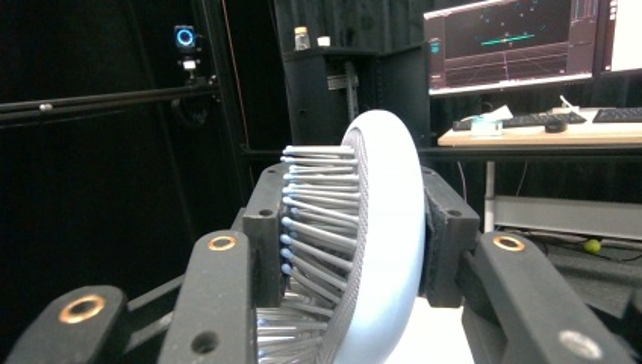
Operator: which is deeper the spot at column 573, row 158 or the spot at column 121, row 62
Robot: The spot at column 121, row 62.
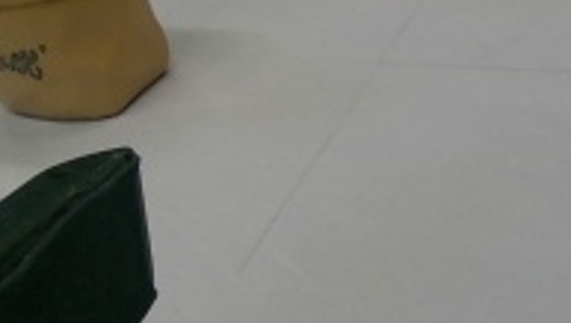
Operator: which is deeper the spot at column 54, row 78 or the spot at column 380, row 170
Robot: The spot at column 54, row 78.
